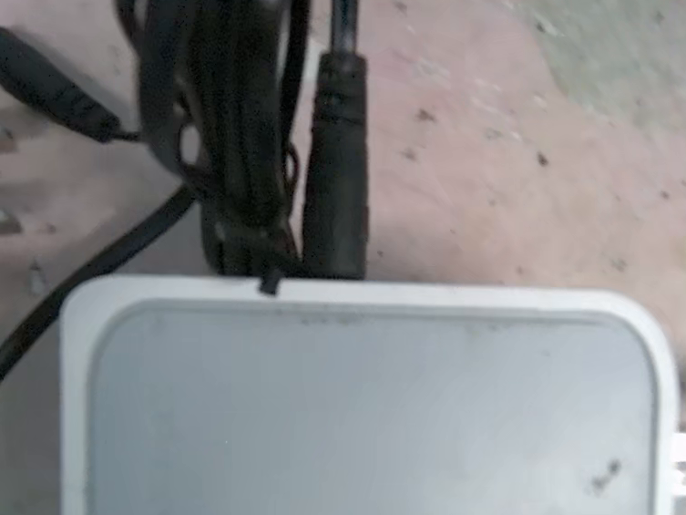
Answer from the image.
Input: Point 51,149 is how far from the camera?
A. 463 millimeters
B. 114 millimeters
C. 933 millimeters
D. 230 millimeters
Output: B. 114 millimeters
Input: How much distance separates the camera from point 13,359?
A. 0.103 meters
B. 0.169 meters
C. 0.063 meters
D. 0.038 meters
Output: A. 0.103 meters
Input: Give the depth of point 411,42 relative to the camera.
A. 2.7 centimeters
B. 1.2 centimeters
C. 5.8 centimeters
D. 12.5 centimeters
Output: D. 12.5 centimeters
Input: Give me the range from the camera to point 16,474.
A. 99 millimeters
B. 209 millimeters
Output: A. 99 millimeters
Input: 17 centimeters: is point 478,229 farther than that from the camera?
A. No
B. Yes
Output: A. No
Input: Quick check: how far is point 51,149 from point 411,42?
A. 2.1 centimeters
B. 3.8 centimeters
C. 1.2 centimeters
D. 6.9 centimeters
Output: D. 6.9 centimeters
